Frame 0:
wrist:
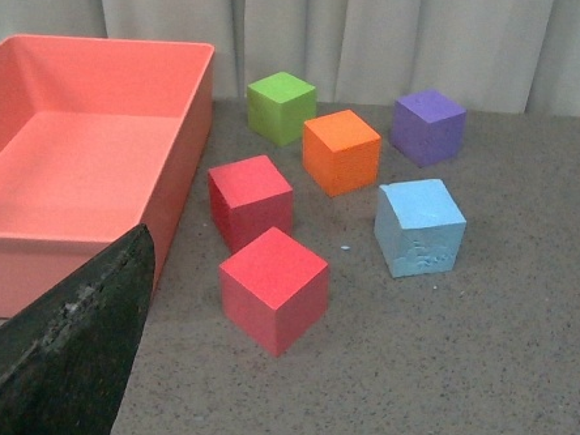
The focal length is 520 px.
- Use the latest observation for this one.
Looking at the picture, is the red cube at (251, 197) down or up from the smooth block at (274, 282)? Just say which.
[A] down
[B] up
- [B]
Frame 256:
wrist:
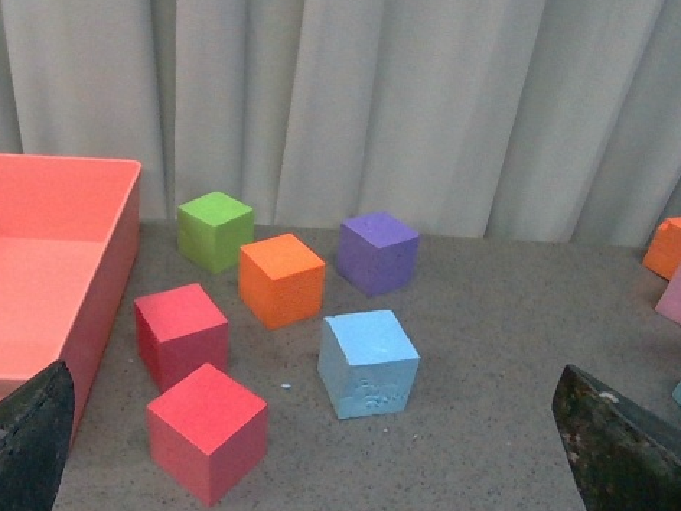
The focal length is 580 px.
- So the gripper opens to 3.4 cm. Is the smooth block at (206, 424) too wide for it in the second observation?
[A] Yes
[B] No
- [A]
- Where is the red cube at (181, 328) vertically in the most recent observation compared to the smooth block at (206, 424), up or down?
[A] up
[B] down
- [A]
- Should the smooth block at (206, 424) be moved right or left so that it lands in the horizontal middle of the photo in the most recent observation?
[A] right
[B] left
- [A]
